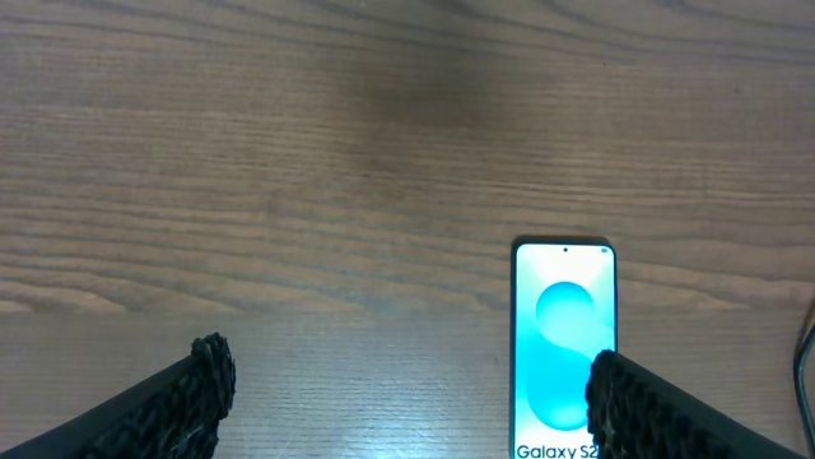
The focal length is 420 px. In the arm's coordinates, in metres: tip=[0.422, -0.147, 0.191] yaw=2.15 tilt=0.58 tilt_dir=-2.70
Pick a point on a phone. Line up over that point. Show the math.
Phone: at (564, 265)
Spot straight below the gripper: (383, 312)
Error right in the picture ≈ 0.127 m
Error up in the picture ≈ 0.033 m
Picture right, in the arm's axes = (cos(yaw), sin(yaw)) = (cos(2.15), sin(2.15)) = (-0.547, 0.837)
Picture up, in the arm's axes = (-sin(yaw), cos(yaw)) = (-0.837, -0.547)
Move = error right × picture right + error up × picture up = 0.127 × (-0.547, 0.837) + 0.033 × (-0.837, -0.547) = (-0.097, 0.088) m
Target = tip + move = (0.422, -0.147) + (-0.097, 0.088) = (0.325, -0.059) m
Distance to move = √((-0.097)² + 0.088²) = 0.131 m
Lined up to begin with (within 0.02 m)? 0.131 ≥ 0.02, so no
